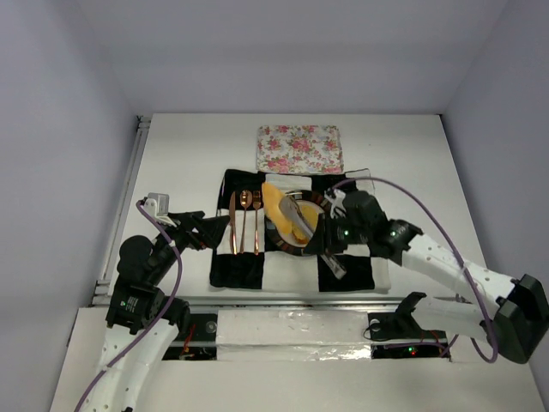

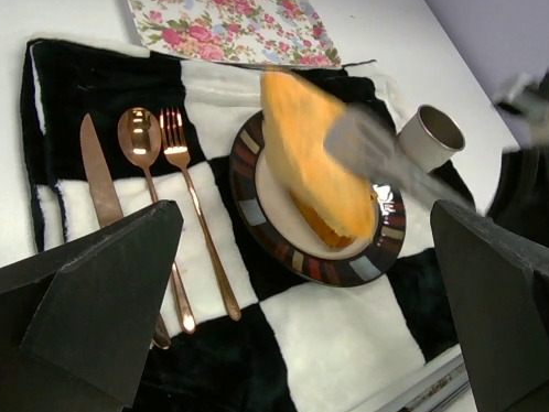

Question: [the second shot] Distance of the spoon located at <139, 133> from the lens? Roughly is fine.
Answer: 39 cm

